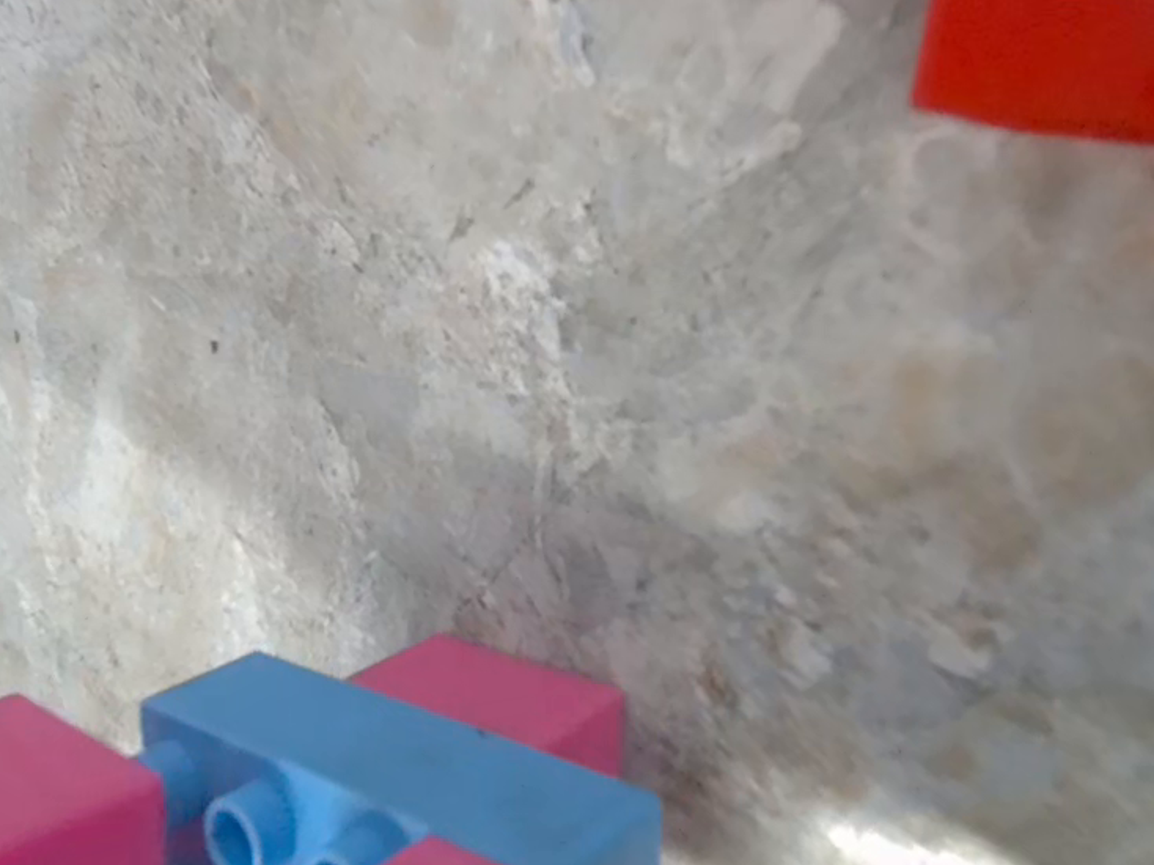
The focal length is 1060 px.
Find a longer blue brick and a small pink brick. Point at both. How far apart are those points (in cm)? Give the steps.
Longer blue brick: at (301, 768), depth ≈ 11.4 cm
Small pink brick: at (552, 710), depth ≈ 12.9 cm
Offset across the image ≈ 2.8 cm
Depth offset = 12.9 - 11.4 = 1.5 cm
Distance = √(offset across the image² + depth offset²) = √(2.8² + 1.5²) = 3.2 cm
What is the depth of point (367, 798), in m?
0.109
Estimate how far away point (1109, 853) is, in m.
0.103
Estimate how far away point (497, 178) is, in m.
0.132
